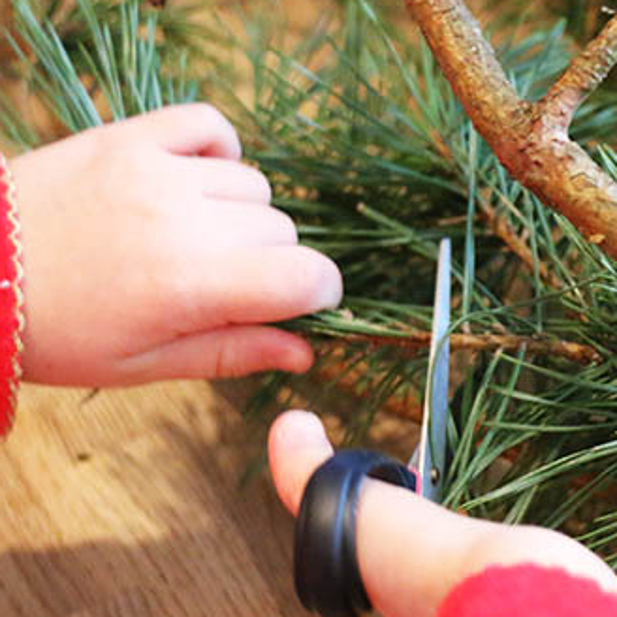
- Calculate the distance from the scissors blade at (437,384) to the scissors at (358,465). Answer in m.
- 0.048 metres
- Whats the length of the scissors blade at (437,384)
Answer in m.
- 0.070 metres
